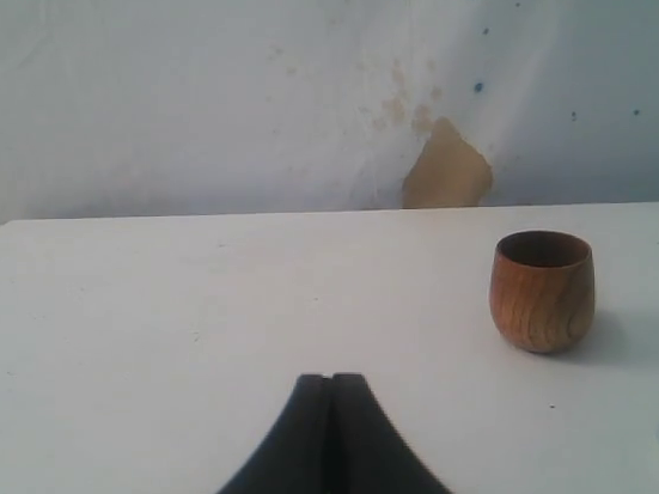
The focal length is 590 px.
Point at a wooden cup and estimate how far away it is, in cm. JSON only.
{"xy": [542, 281], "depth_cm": 41.5}
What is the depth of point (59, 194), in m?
0.856
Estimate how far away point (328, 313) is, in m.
0.536
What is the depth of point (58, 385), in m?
0.478
